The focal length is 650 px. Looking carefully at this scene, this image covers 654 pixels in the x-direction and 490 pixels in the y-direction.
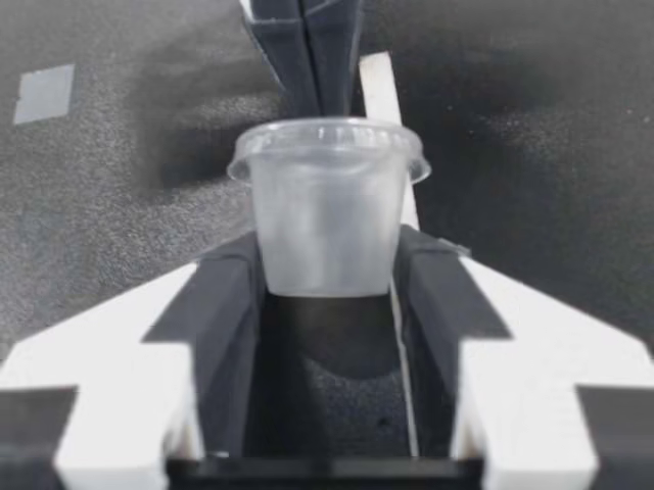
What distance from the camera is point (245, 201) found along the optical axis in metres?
0.173

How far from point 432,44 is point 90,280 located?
11.5cm

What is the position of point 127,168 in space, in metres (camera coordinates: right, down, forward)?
(-0.056, -0.024, 0.185)

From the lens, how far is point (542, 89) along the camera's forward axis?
0.569 ft

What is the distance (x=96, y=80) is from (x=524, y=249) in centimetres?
13.9

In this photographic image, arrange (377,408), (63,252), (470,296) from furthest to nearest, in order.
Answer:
1. (63,252)
2. (377,408)
3. (470,296)

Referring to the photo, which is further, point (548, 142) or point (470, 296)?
point (548, 142)

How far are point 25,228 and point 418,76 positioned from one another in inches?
4.65

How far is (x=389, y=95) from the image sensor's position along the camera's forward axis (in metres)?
0.180

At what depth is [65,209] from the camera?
7.19 inches

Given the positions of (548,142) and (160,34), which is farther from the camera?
(160,34)

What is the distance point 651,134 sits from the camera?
16.2 cm

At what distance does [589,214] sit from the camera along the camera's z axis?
0.155 meters

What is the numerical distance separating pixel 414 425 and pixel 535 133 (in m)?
0.082

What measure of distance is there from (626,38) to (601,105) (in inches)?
0.94

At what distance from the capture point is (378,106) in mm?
179

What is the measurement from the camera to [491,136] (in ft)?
0.557

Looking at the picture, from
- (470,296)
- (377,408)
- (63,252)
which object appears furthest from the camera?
(63,252)

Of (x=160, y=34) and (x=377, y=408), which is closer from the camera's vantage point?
(x=377, y=408)

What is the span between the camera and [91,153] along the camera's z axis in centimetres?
19.0

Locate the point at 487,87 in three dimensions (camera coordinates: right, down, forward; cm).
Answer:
(4.5, -4.5, 17.7)

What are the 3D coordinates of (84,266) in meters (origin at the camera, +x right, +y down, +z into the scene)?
(-0.064, 0.003, 0.173)

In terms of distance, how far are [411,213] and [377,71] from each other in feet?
0.155
